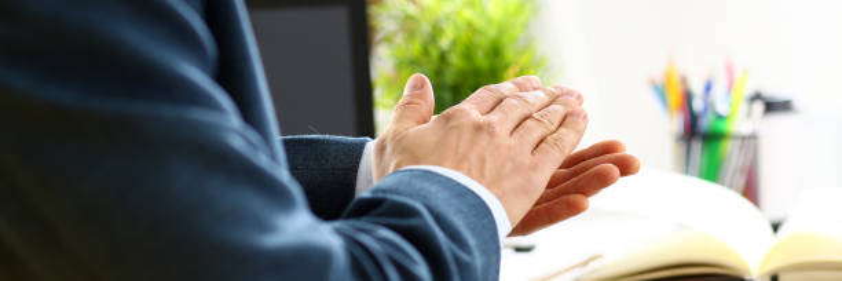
Q1. So how far is the surface at (540, 164) from the white shirt cuff at (451, 174) in meters? Roughly is fine. Digits only.
A1. 0.07

Q2. Which of these is closer to the viewer: the surface at (540, 164) or the pen holder?
A2. surface at (540, 164)

Q3. Depth estimate for the blue pen at (705, 103), please. [meters] Roughly is fine. Digits only.
A3. 1.73

Q4. Estimate how far from the lens the surface at (394, 229) is. [meters] Roughly is fine. Digits only.
A4. 0.72

Q5. Say how far the blue pen at (705, 103) is from the pen holder at (721, 160). [meters] Roughly is fine. Digits only.
A5. 0.07

Q6. Of the two, the surface at (227, 59) and the surface at (288, 29), which one is farther back?
A6. surface at (288, 29)

